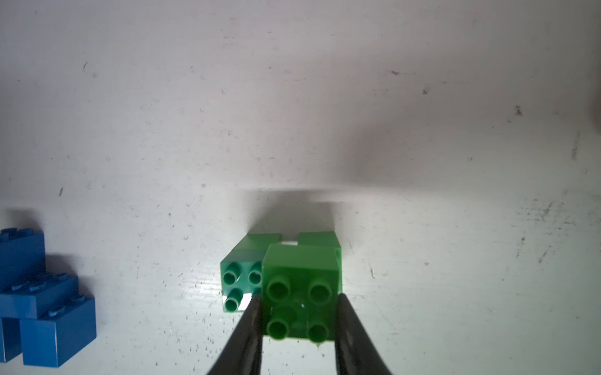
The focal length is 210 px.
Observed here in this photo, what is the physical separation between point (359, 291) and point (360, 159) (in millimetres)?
110

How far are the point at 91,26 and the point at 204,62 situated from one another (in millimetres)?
105

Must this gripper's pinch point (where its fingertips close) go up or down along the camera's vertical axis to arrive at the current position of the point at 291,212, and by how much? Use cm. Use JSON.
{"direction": "up", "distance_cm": 2.8}

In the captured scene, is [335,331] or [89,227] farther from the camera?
[89,227]

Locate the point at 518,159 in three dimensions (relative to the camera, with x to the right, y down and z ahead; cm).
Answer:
(18.3, -2.0, 17.6)

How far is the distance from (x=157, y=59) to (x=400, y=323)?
0.30 m

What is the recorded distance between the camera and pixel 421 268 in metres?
0.18

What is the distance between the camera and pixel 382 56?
17.6 centimetres

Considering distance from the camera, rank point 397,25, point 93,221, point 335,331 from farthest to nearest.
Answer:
point 93,221, point 397,25, point 335,331

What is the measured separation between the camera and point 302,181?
18.5cm

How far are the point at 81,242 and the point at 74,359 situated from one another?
11.1 cm

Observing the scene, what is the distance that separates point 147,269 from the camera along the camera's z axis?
0.643 feet

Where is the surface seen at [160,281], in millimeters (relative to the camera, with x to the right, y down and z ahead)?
(-129, 84, 197)

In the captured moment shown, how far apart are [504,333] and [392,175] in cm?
16.5

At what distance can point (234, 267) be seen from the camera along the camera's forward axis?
0.13m

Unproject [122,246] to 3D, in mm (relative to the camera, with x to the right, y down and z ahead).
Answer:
(-164, 53, 195)

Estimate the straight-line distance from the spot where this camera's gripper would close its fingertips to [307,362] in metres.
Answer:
0.15

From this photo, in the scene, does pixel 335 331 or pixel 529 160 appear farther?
pixel 529 160

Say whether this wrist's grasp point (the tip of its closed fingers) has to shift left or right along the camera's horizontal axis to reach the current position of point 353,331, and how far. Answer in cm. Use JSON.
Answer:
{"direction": "right", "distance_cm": 1.8}

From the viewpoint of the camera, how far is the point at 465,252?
0.18 metres

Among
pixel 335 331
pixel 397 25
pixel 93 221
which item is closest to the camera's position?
pixel 335 331

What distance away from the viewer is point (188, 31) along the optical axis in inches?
7.11

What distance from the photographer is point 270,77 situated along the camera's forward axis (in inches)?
7.09

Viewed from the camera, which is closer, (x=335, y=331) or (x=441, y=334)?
(x=335, y=331)

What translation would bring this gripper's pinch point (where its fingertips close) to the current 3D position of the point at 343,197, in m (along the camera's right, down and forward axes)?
(0.039, -0.041, 0.090)

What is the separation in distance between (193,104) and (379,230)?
0.19 meters

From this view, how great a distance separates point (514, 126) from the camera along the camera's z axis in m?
0.17
